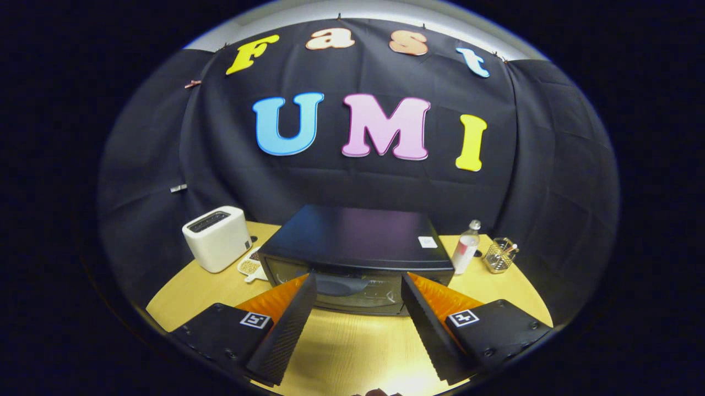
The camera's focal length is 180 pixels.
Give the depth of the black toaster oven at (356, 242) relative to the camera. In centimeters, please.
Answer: 31.4 cm
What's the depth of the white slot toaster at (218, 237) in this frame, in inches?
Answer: 15.5 in
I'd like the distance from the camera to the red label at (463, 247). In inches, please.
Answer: 15.5 in
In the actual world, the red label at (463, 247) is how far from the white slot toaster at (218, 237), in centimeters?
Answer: 66.8 cm
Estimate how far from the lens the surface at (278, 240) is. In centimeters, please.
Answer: 30.3 cm
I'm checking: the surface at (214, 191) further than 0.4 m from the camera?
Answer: yes
